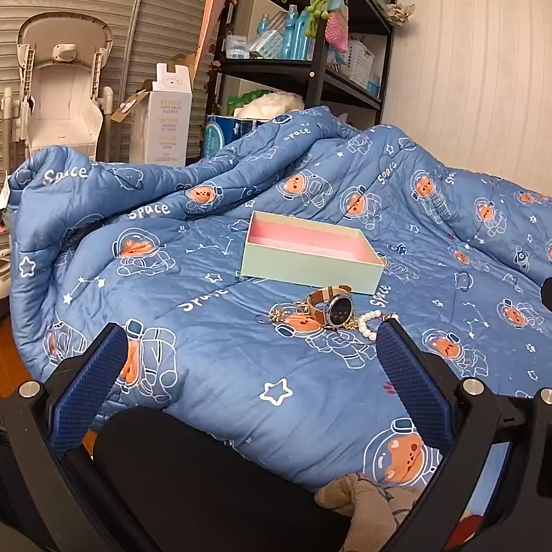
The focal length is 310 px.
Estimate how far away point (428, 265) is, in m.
0.564
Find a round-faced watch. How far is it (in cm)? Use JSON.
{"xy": [330, 307], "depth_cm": 34.1}
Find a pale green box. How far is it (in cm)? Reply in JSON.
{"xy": [291, 236], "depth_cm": 56.8}
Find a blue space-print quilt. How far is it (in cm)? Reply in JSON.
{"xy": [133, 246], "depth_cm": 42.2}
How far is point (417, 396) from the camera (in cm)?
7.4
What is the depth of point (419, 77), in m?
1.343
